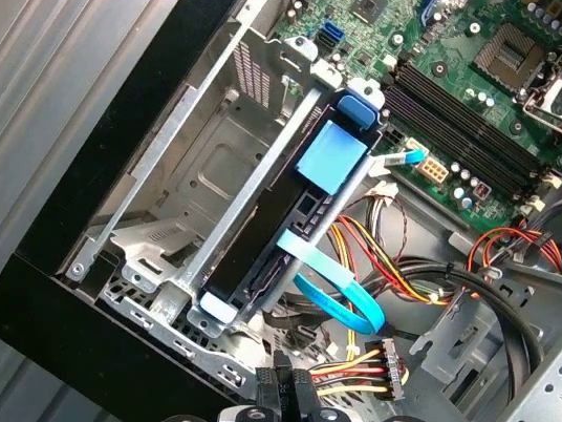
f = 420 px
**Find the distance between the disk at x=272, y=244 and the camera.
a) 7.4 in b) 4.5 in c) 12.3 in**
a

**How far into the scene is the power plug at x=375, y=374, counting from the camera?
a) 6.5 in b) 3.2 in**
a

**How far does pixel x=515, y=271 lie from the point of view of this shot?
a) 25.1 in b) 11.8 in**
b

